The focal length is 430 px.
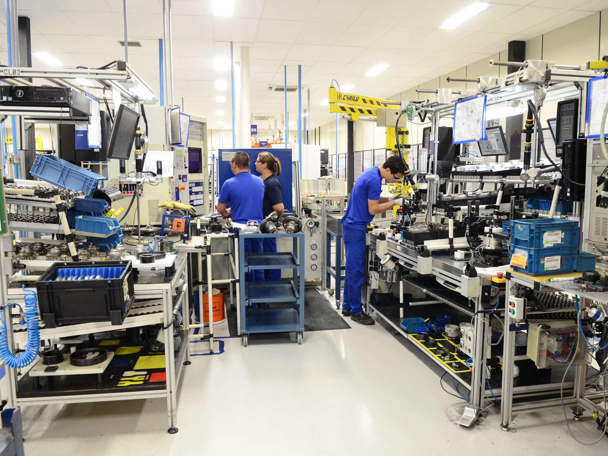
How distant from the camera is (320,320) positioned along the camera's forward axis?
14.3 feet

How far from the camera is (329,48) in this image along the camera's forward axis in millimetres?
6669

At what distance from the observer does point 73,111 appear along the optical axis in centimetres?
252

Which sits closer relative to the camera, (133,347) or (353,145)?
(133,347)

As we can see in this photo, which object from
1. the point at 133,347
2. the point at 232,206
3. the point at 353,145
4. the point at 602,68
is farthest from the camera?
the point at 353,145

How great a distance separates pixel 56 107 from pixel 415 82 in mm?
8345

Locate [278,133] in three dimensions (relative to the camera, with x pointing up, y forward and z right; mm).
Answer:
(2458, 11305, -647)

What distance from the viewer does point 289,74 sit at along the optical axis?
8.46 m

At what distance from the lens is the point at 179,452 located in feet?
7.62

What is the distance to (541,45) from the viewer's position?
6096 mm

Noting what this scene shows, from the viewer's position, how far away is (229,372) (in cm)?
325

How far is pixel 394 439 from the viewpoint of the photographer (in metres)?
2.42

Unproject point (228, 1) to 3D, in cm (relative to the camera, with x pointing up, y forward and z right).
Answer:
(256, 491, -84)

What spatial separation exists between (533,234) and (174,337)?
2.54 metres

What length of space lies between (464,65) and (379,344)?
620cm

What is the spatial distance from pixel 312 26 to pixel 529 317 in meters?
4.64

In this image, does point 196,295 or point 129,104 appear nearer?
point 129,104

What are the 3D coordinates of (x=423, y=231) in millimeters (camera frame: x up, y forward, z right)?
(-27, 3385, 949)

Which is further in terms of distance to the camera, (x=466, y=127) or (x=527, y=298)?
(x=466, y=127)

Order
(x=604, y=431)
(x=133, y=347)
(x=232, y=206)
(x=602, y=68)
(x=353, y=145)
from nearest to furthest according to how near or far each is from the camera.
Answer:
(x=602, y=68) < (x=604, y=431) < (x=133, y=347) < (x=232, y=206) < (x=353, y=145)

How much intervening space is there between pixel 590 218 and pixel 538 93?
2.77 ft

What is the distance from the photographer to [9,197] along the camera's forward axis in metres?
2.35

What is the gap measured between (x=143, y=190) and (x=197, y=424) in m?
2.33
